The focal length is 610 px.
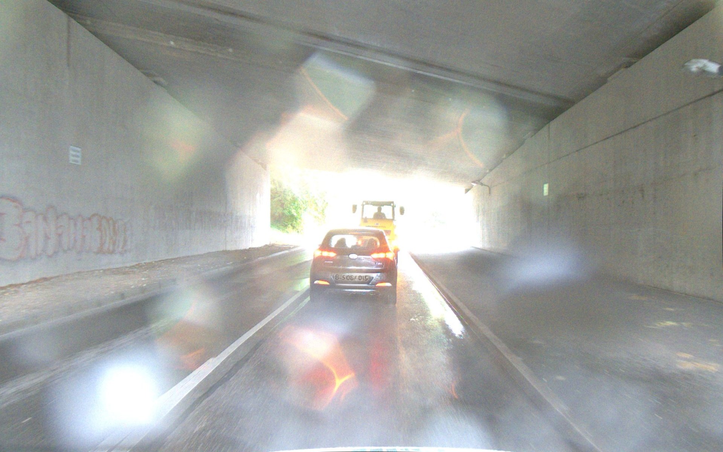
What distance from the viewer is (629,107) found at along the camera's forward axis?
16000 millimetres

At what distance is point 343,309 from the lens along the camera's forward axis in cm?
1116

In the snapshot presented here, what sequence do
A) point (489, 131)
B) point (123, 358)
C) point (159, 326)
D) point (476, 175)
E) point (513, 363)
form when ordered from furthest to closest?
point (476, 175), point (489, 131), point (159, 326), point (123, 358), point (513, 363)

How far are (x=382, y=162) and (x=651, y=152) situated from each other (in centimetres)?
2335

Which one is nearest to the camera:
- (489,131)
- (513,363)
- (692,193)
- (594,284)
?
(513,363)

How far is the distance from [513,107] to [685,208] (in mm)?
12487

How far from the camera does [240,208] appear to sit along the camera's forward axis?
32.0 m

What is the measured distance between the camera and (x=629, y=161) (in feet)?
52.4

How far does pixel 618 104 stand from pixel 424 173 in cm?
2474

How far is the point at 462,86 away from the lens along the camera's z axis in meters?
22.3

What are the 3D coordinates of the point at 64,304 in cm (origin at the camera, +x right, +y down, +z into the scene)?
(-518, 134, 1042)

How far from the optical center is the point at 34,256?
1313 centimetres

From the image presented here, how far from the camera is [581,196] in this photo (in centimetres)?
1980

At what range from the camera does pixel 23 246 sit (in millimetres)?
12749

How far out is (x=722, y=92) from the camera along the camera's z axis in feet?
38.1

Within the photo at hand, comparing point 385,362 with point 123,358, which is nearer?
point 123,358

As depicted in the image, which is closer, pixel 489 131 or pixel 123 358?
pixel 123 358

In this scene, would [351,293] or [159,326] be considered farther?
[351,293]

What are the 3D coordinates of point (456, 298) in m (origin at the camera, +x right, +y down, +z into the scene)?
(1.80, 1.46, 12.22)

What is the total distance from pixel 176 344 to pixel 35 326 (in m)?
2.66

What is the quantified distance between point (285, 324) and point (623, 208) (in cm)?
1098

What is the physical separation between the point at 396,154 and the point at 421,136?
513 centimetres

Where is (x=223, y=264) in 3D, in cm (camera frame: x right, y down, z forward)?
(-499, 139, 2105)
